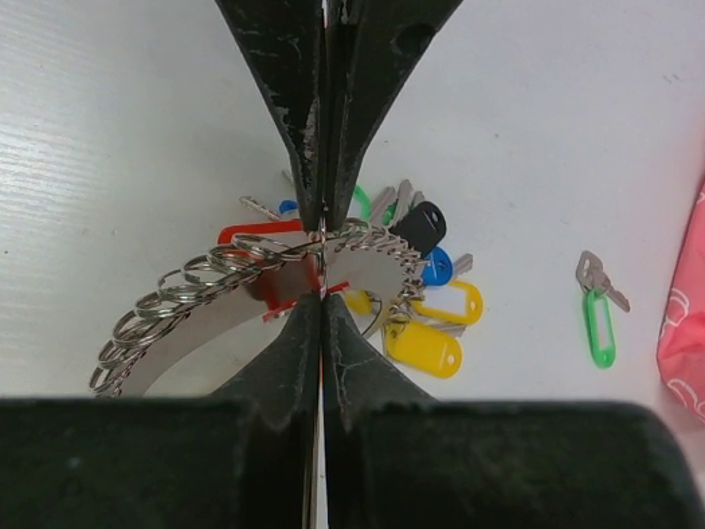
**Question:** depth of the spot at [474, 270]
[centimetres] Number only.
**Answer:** 29.2

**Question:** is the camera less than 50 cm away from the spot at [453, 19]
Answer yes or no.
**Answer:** yes

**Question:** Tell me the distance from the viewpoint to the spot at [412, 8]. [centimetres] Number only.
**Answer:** 8.8

